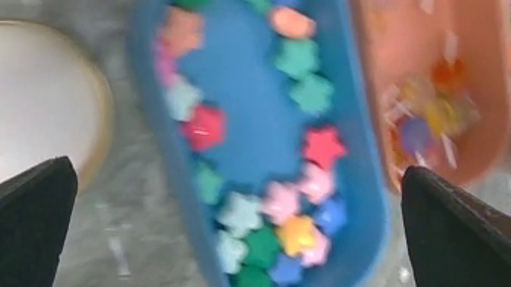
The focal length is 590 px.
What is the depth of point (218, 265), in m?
0.268
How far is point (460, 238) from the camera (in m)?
0.106
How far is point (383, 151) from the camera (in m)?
0.312
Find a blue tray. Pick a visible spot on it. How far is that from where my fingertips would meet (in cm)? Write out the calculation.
Where the fingertips would meet: pixel (234, 176), depth ≈ 14.9 cm
Blue tray: pixel (235, 72), depth ≈ 30.0 cm
Forward = object depth - fingertip depth = 30.0 - 14.9 = 15.1 cm
Right of the fingertips ≈ -0.6 cm
Down from the fingertips ≈ -3.5 cm
Total distance = sqrt(forward^2 + right^2 + down^2) = sqrt(15.1^2 + (-0.6)^2 + (-3.5)^2) = 15.5 cm
